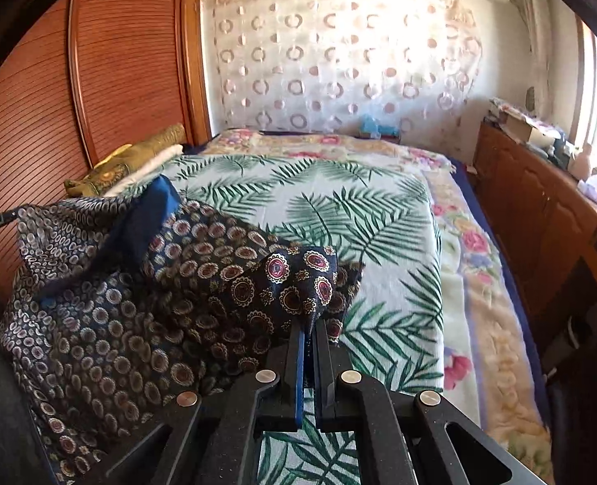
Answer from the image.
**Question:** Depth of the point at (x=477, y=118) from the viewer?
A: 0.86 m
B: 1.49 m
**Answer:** B

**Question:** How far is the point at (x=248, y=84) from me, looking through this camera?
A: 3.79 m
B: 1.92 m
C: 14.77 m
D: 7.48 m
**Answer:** B

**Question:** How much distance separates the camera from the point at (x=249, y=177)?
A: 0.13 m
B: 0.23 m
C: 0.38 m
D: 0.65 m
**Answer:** C

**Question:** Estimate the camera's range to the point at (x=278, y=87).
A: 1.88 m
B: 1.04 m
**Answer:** A

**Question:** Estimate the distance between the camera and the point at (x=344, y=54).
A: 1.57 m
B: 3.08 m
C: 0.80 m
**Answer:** A

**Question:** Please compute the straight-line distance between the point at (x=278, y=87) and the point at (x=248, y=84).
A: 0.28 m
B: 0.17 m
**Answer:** A

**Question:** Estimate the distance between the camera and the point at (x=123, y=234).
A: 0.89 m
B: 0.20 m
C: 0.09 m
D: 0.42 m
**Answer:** B

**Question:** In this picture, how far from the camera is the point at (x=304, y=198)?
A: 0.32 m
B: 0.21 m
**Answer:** A

